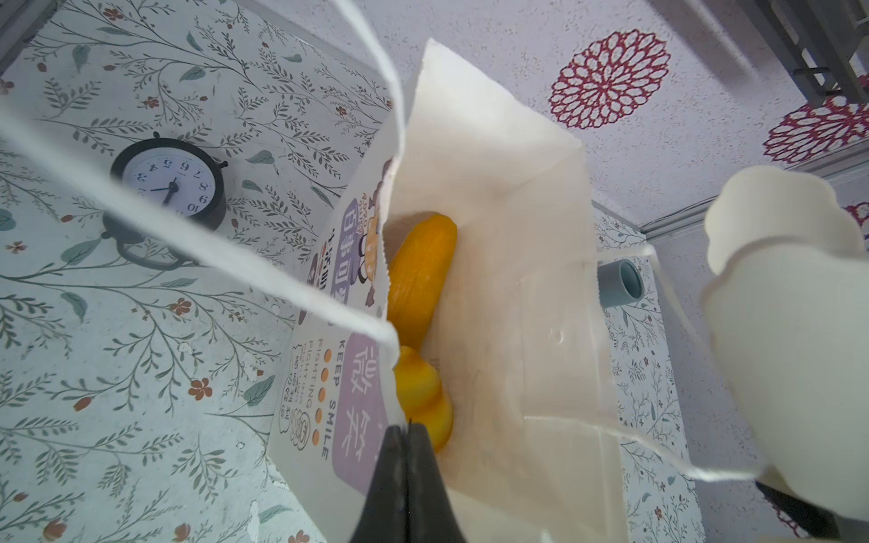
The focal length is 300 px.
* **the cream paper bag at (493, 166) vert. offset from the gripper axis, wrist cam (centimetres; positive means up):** 5.5
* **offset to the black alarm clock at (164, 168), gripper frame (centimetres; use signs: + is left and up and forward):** (23.1, 3.8, 24.3)
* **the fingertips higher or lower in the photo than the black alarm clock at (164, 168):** lower
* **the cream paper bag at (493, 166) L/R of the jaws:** right
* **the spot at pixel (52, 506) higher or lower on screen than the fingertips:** lower
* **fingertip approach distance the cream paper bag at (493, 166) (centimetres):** 13.9
